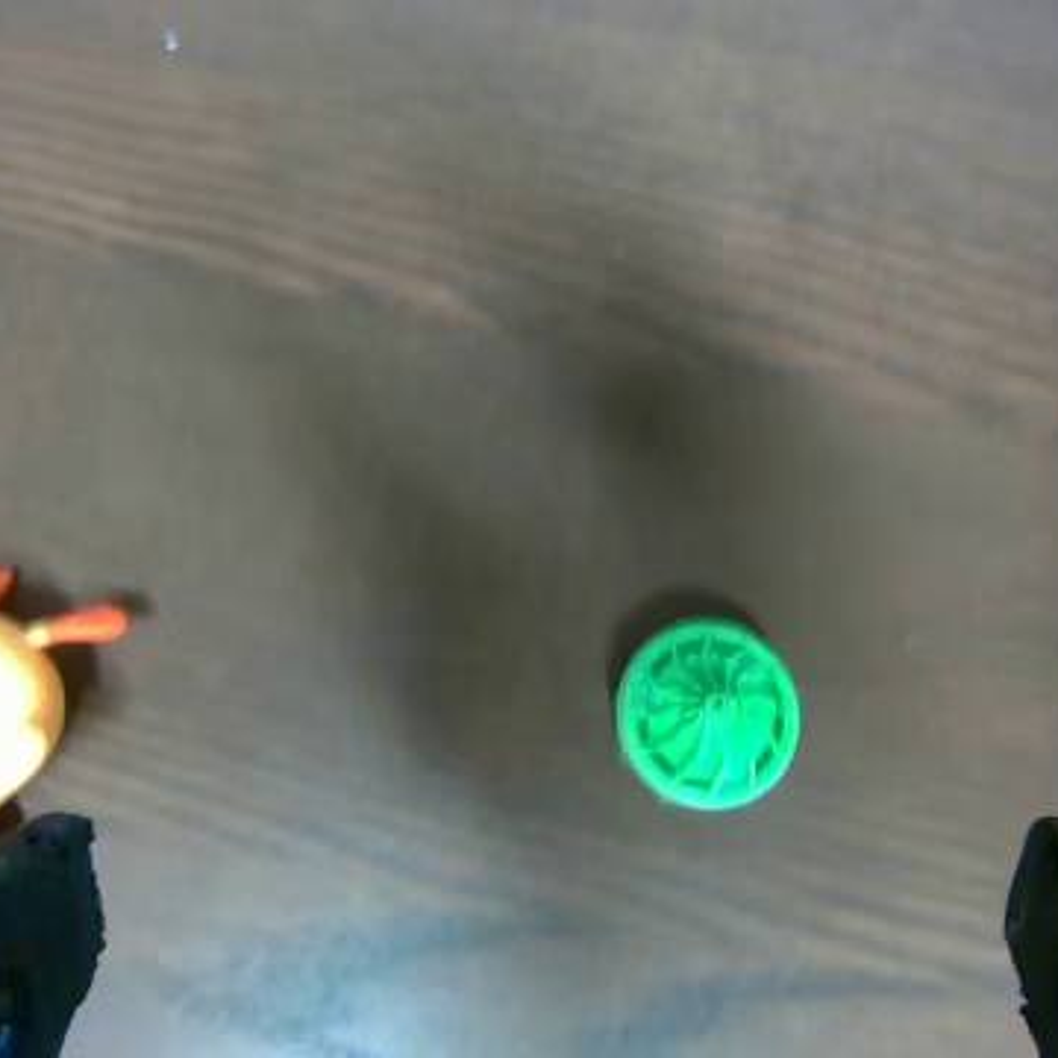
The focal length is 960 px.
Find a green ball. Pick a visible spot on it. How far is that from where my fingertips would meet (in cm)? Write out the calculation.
Where the fingertips would meet: at (532, 869), depth ~ 9.5 cm
Green ball: at (706, 715), depth ~ 26.6 cm
Forward = object depth - fingertip depth = 26.6 - 9.5 = 17.1 cm
Right of the fingertips ~ 4.7 cm
Down from the fingertips ~ 1.8 cm
Straight-line distance = sqrt(forward**2 + right**2 + down**2) = sqrt(17.1**2 + 4.7**2 + 1.8**2) = 17.8 cm
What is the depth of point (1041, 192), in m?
0.359
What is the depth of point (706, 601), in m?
0.304
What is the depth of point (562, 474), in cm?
31.4
